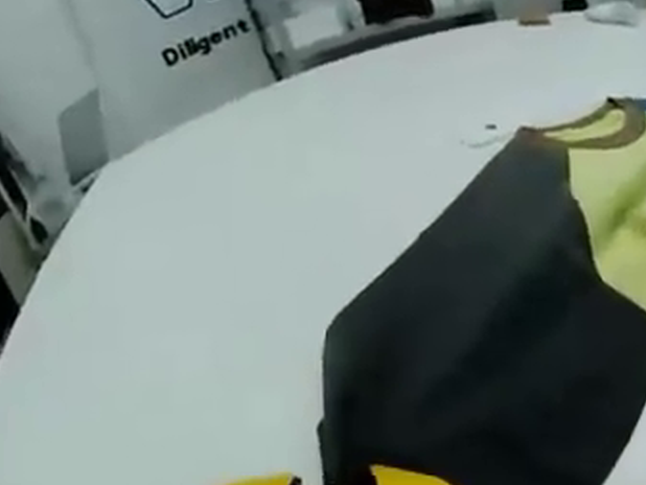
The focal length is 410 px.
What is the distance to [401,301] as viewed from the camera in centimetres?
17.6

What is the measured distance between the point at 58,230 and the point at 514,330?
92.23 inches

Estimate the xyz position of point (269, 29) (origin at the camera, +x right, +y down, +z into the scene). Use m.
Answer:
(-0.300, -1.191, 2.039)

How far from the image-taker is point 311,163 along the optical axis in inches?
14.22

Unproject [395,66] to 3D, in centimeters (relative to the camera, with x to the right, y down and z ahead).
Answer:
(11.7, -29.4, 62.3)

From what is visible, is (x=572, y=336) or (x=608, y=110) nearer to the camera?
(x=572, y=336)

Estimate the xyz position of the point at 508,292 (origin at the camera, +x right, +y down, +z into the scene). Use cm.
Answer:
(7.9, 2.0, 16.0)

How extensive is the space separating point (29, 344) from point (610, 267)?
0.415 meters

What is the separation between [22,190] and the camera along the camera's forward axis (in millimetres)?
1769

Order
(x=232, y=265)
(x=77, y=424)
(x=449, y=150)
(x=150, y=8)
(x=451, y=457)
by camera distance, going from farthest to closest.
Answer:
(x=150, y=8)
(x=449, y=150)
(x=232, y=265)
(x=77, y=424)
(x=451, y=457)

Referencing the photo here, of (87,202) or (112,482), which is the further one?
(87,202)

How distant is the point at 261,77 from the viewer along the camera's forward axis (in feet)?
7.571

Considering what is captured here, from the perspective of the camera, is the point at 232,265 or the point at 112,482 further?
the point at 232,265

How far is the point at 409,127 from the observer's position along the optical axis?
36.8cm

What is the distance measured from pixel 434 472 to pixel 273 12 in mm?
1893

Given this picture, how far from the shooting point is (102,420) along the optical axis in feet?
0.597

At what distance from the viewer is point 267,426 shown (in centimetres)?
15.3

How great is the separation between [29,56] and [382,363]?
235.9 cm

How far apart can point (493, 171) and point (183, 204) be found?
0.289 metres

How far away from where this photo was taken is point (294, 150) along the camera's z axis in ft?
1.338

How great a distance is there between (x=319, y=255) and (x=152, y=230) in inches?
8.06

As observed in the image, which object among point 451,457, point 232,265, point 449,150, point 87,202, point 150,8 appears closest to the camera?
point 451,457

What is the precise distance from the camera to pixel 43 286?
1.219 feet
